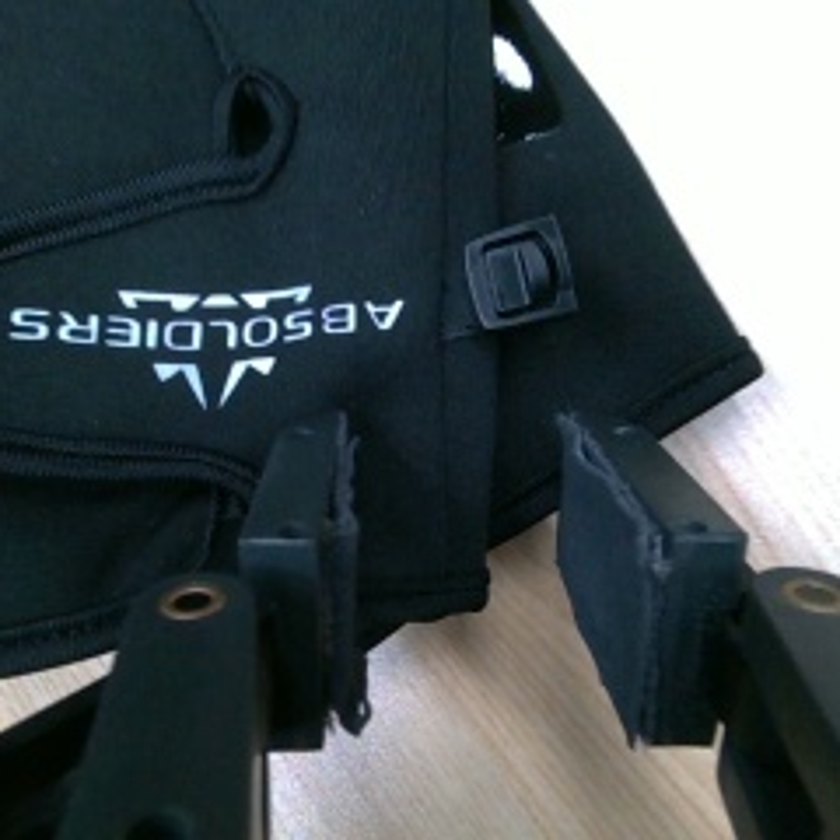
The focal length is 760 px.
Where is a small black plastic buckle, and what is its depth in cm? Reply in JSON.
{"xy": [519, 267], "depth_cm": 9.4}
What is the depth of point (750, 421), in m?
0.12
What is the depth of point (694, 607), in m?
0.07
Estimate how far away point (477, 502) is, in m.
0.10
